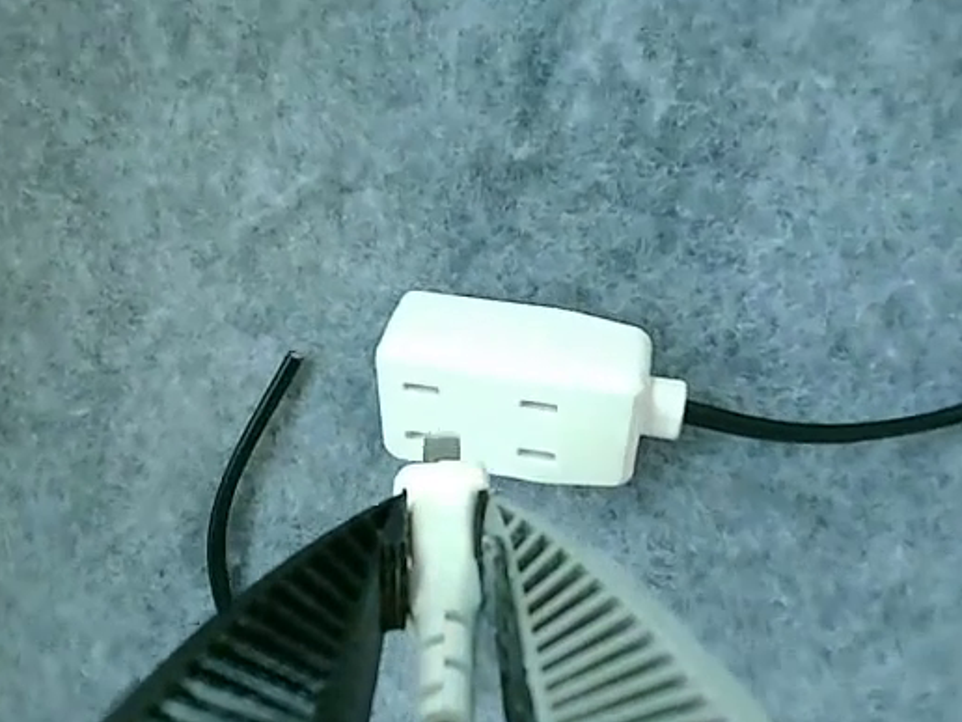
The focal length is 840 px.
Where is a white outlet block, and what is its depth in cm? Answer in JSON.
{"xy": [513, 394], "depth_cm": 14.2}
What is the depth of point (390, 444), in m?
0.16
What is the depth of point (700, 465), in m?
0.17
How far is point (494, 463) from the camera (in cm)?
15.2
